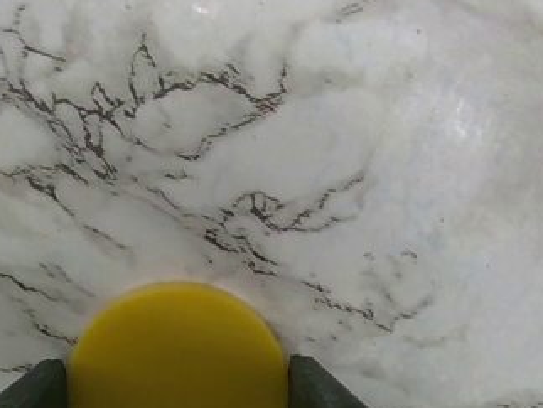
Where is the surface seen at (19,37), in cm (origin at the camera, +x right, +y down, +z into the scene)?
(-5.0, -3.3, 13.1)

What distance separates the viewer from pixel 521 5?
0.138m

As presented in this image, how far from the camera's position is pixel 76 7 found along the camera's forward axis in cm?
13.1

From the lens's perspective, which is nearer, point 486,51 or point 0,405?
point 0,405

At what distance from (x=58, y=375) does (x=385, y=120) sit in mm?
84

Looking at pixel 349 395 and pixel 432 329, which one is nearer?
pixel 349 395

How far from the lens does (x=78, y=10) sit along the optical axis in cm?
13.1

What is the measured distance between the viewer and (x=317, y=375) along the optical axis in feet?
0.408

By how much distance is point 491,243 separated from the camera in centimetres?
14.7

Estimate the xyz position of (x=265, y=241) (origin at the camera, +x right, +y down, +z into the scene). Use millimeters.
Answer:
(-1, 8, 143)

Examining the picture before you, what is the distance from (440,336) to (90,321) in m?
0.079

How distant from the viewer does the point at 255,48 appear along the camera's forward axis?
135 millimetres

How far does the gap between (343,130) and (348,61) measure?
0.044 feet

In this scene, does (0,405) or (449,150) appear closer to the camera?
(0,405)

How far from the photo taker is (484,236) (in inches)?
5.77

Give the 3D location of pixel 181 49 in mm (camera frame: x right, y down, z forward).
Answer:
(-18, -30, 134)

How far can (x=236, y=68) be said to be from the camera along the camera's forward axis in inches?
5.34

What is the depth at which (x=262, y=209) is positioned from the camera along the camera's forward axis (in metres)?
0.142

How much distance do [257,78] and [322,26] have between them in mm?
16

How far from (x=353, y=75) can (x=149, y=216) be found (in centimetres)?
5.0
